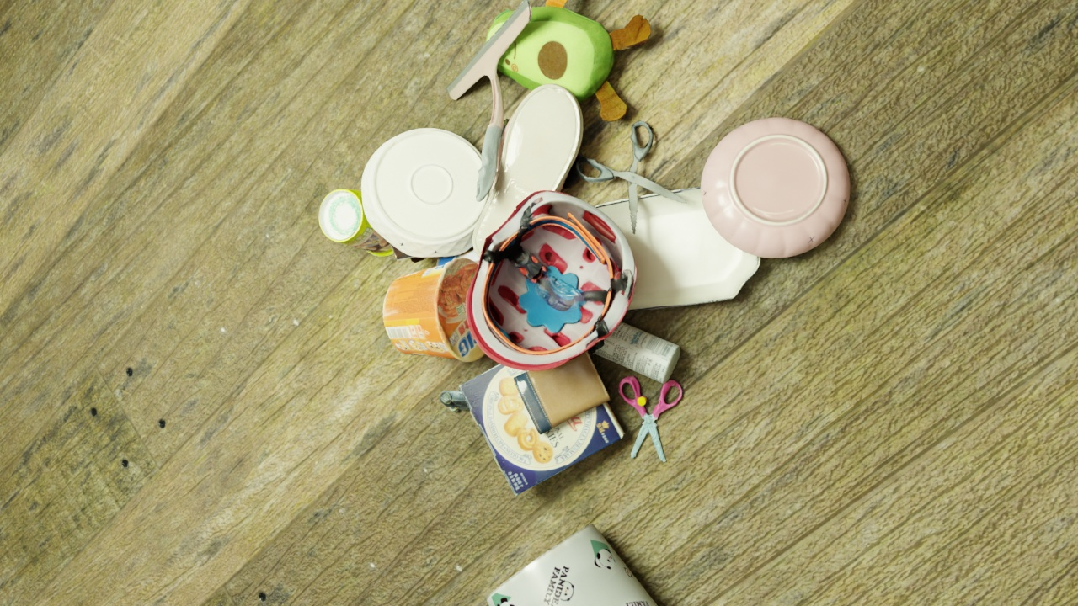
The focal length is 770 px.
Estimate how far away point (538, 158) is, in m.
1.134
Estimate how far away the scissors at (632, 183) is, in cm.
109.2
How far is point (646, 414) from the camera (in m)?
1.102
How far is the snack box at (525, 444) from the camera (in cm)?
113.3
